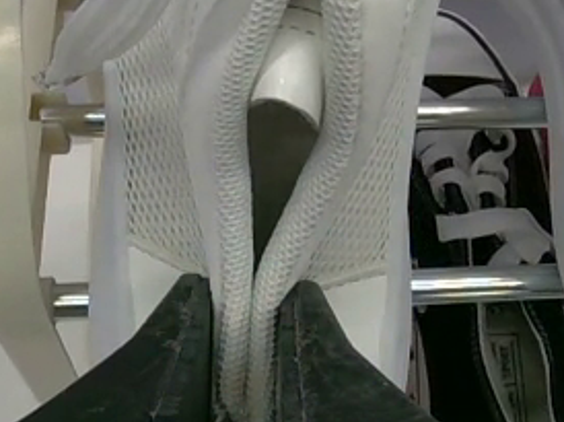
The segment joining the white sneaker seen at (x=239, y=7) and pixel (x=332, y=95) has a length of 2.0 cm.
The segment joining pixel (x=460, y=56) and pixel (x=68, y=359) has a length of 25.6 cm.
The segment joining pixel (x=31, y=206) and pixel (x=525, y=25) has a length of 16.1 cm.
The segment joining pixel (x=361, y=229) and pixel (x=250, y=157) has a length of 2.3 cm.
